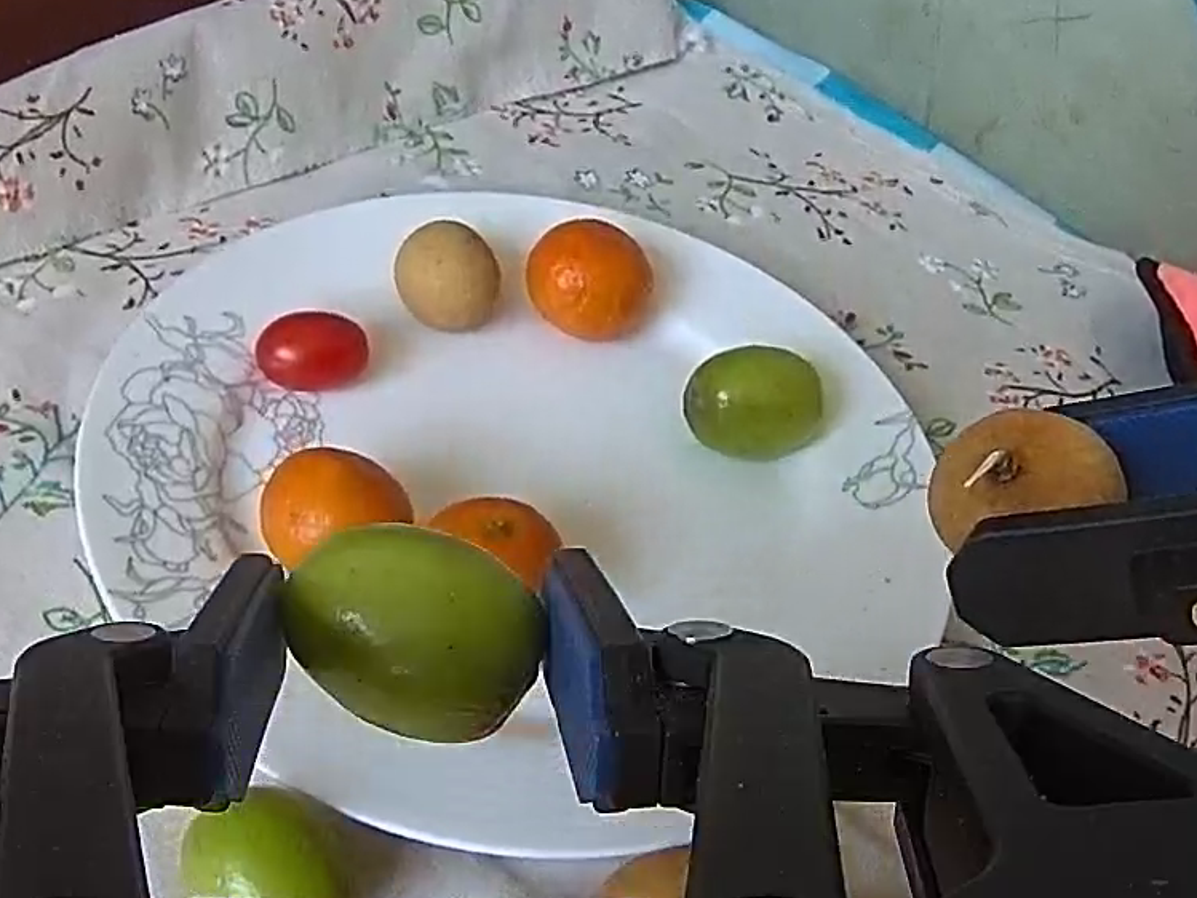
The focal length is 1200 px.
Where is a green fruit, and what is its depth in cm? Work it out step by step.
Position in the image: (416, 628)
Endpoints: (310, 555), (517, 701)
Size in pixels = √((517 − 310)² + (701 − 555)²) = 253 px
Physical size ≈ 3.1 cm
Depth = focal length × physical size / size in pixels = 1200 × 3.1 / 253 = 14.7 cm
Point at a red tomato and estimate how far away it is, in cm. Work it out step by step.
Position in the image: (309, 353)
Endpoints: (254, 351), (368, 351)
Size in pixels = 368 − 254 = 114 px
Physical size ≈ 2.7 cm
Depth = focal length × physical size / size in pixels = 1200 × 2.7 / 114 = 28.4 cm
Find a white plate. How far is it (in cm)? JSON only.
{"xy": [815, 548], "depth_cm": 26.2}
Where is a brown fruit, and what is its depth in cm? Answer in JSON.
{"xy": [1020, 462], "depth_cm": 14.5}
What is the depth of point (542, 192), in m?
0.377
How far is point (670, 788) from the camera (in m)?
0.104
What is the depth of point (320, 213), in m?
0.360
